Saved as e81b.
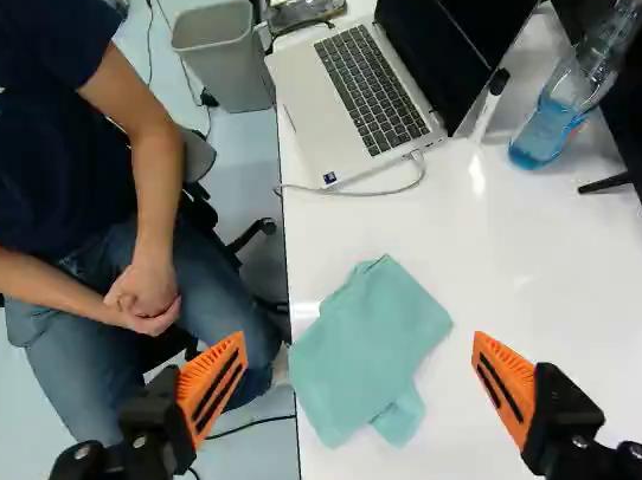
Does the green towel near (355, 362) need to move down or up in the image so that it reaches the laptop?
Up
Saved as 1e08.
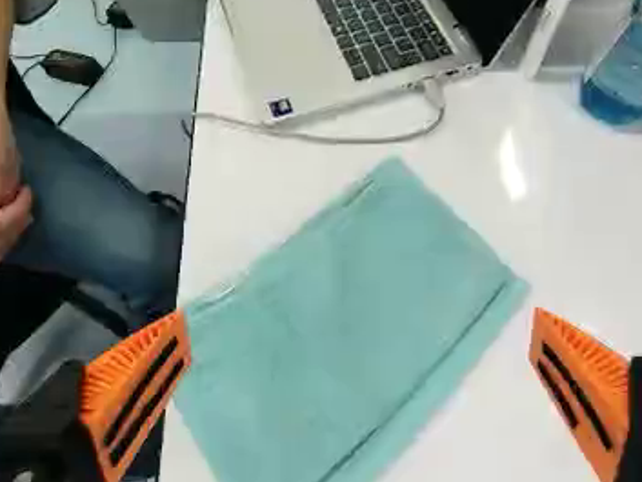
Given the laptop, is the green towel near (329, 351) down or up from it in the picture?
Down
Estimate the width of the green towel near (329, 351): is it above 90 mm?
Yes
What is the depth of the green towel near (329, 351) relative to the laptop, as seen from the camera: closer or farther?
Closer
